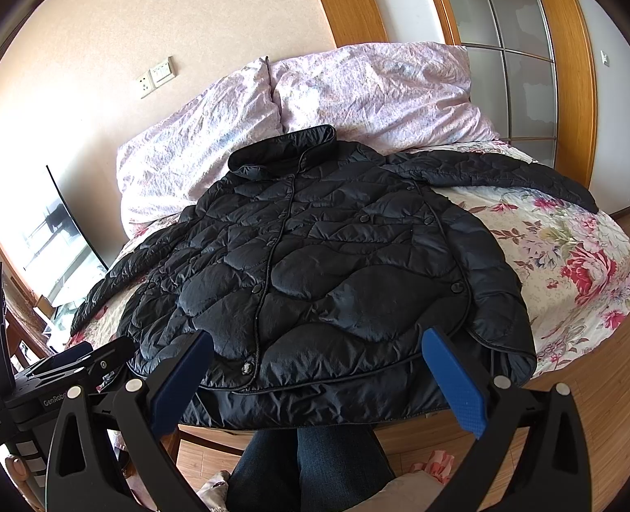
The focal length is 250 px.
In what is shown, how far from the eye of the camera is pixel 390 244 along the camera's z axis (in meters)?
0.285

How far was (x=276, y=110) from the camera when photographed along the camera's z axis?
1.898 feet

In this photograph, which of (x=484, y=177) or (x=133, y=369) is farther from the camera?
(x=484, y=177)

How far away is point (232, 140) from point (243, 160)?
0.109 metres

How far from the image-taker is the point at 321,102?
0.529 meters

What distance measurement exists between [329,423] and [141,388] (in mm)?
188

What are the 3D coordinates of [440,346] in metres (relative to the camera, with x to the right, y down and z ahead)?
(0.054, 0.039, 0.094)

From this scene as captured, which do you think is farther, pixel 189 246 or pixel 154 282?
pixel 189 246

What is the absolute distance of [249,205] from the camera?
0.482 metres

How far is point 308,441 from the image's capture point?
33.9 cm

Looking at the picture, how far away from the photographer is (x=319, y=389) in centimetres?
20.2

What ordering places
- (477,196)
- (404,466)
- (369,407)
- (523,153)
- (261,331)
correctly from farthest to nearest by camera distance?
(404,466), (523,153), (477,196), (261,331), (369,407)

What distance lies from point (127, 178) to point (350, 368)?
0.923 meters

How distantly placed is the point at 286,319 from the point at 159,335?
0.571 feet

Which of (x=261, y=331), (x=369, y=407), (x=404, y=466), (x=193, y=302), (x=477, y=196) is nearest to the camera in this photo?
(x=369, y=407)

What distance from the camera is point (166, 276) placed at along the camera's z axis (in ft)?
1.211

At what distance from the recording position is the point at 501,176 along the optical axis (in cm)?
33.4

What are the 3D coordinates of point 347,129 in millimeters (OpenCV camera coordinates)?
(77, -305, 550)

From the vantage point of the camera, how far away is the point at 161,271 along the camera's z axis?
0.386m

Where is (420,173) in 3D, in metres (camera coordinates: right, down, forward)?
(0.186, -0.147, 0.401)

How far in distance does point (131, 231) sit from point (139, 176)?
19.2 cm

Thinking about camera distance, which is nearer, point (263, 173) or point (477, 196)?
point (477, 196)

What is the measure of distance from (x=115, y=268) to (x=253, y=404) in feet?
1.707
